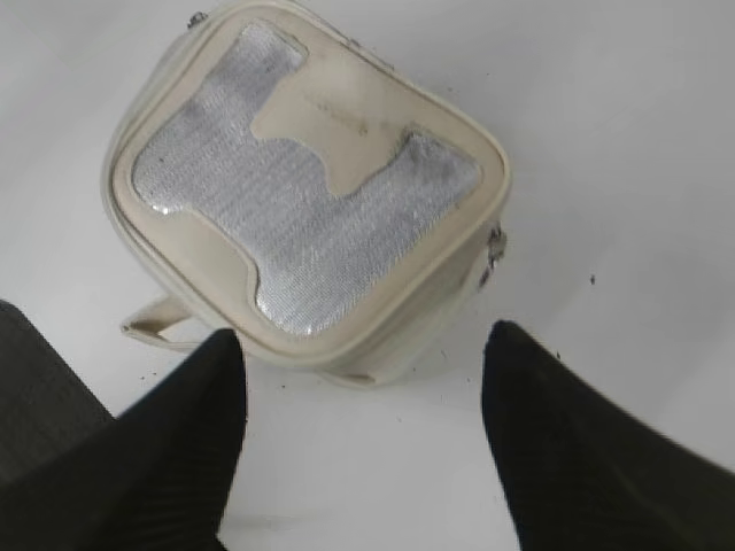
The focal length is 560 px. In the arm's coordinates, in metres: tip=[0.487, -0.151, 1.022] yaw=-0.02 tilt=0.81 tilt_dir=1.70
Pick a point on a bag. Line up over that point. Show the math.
Bag: at (310, 203)
Going straight down, the gripper lands at: (418, 436)
Gap right in the picture ≈ -0.036 m
Gap up in the picture ≈ 0.089 m
Picture right, in the arm's axes = (cos(yaw), sin(yaw)) = (cos(-0.02), sin(-0.02)) = (1.000, -0.020)
Picture up, in the arm's axes = (-sin(yaw), cos(yaw)) = (0.020, 1.000)
Move = gap right * picture right + gap up * picture up = -0.036 * (1.000, -0.020) + 0.089 * (0.020, 1.000) = (-0.034, 0.090) m
New position = tip + move = (0.487, -0.151) + (-0.034, 0.090) = (0.453, -0.061) m
Length of the move = sqrt((-0.034)^2 + 0.090^2) = 0.096 m
Lined up to begin with (within 0.02 m)? 0.096 >= 0.02, so no
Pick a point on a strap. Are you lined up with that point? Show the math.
Strap: at (149, 321)
Going straight down, the gripper lands at: (418, 436)
Gap right in the picture ≈ -0.183 m
Gap up in the picture ≈ 0.080 m
Picture right, in the arm's axes = (cos(yaw), sin(yaw)) = (cos(-0.02), sin(-0.02)) = (1.000, -0.020)
Picture up, in the arm's axes = (-sin(yaw), cos(yaw)) = (0.020, 1.000)
Move = gap right * picture right + gap up * picture up = -0.183 * (1.000, -0.020) + 0.080 * (0.020, 1.000) = (-0.181, 0.084) m
New position = tip + move = (0.487, -0.151) + (-0.181, 0.084) = (0.306, -0.067) m
Length of the move = sqrt((-0.181)^2 + 0.084^2) = 0.200 m
Lined up (within 0.02 m)? 0.200 >= 0.02, so no
